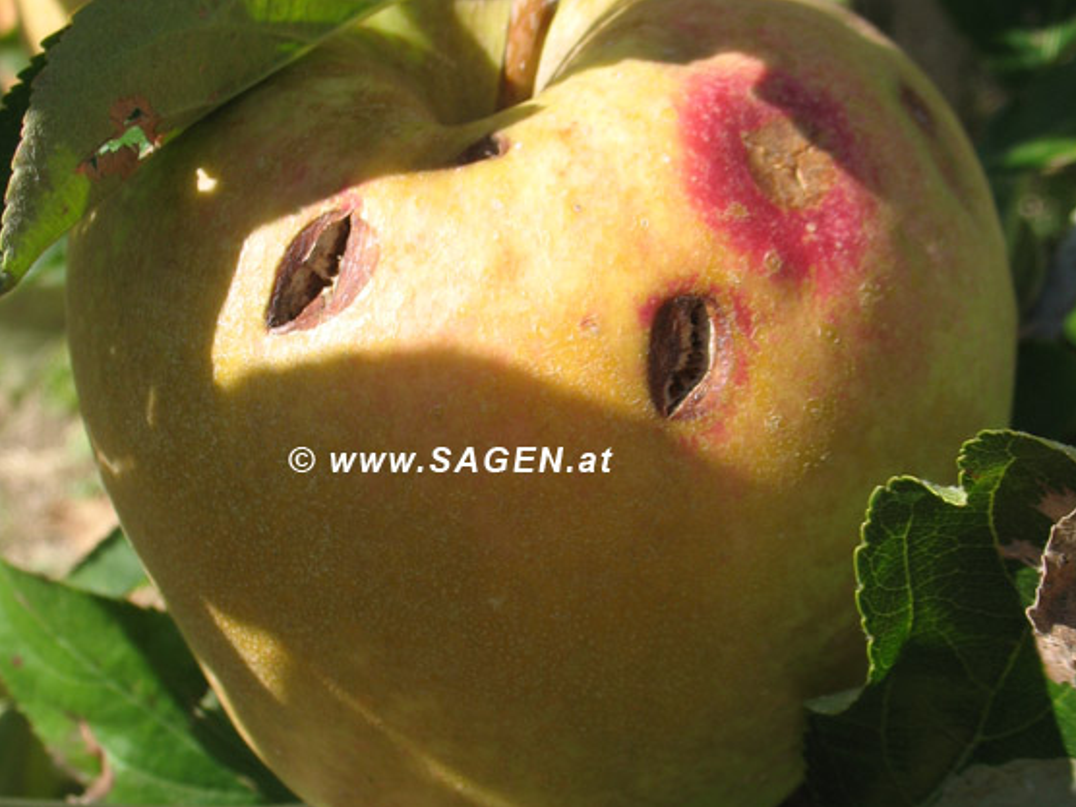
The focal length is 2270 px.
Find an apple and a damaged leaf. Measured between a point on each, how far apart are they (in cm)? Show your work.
Apple: pixel (540, 397), depth ≈ 17.0 cm
Damaged leaf: pixel (113, 693), depth ≈ 23.3 cm
Difference across the image ≈ 5.4 cm
Depth difference = 23.3 − 17.0 = 6.3 cm
Distance = √(difference across the image² + depth difference²) = √(5.4² + 6.3²) = 8.3 cm
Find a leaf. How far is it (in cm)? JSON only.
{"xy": [173, 62], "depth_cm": 17.8}
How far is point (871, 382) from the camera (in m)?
0.178
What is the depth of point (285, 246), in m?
0.177
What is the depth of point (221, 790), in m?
0.225
